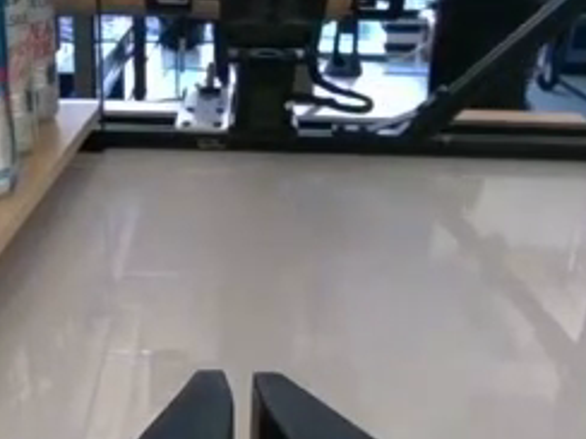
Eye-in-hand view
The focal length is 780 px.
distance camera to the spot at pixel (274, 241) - 58.4 centimetres.
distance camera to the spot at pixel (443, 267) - 56.8 centimetres.
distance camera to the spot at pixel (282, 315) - 48.0 centimetres.
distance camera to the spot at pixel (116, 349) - 42.3 centimetres.
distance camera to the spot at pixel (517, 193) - 73.7 centimetres.
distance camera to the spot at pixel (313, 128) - 80.1 centimetres.
